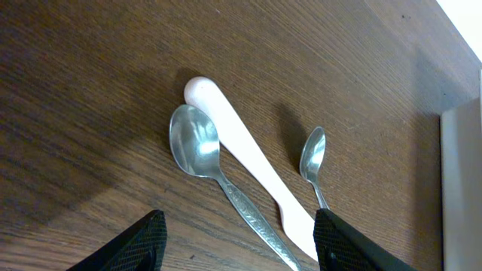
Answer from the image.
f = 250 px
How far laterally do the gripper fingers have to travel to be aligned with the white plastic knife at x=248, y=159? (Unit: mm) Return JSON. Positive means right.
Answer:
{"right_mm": 5}
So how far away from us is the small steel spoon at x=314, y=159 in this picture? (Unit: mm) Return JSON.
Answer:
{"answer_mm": 169}
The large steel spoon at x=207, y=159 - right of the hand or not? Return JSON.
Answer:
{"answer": false}
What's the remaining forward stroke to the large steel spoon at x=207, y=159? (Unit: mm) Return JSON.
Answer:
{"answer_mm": 39}
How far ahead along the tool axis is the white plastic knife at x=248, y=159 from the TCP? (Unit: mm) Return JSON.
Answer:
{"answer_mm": 57}
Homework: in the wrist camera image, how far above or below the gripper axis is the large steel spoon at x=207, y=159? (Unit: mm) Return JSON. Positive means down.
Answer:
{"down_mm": -5}
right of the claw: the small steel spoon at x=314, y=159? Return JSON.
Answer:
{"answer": true}
